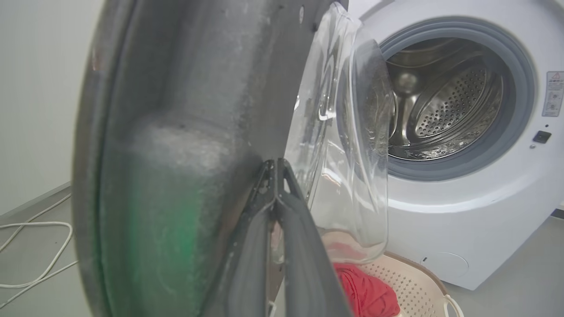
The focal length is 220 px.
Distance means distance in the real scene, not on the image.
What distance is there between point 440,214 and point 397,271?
18.1 cm

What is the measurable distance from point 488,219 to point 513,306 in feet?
1.229

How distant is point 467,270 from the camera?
1.852 ft

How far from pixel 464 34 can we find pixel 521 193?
0.355 m

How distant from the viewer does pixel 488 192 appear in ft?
1.549

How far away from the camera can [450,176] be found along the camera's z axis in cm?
49.3

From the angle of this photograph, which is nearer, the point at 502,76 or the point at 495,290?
the point at 502,76

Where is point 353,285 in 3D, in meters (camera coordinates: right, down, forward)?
(0.170, 0.308, 0.500)

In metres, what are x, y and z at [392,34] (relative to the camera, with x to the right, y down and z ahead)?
(0.223, -0.237, 0.420)

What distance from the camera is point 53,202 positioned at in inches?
29.06

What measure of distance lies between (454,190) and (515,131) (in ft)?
0.559

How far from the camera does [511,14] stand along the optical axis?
0.333m

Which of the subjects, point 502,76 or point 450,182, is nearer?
point 502,76

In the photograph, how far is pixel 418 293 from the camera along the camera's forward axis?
0.511 metres

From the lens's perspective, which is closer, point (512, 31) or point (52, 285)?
point (512, 31)

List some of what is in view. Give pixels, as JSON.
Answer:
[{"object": "door", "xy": [176, 110]}]

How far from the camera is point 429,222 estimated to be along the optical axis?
542mm

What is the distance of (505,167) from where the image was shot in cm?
43.9
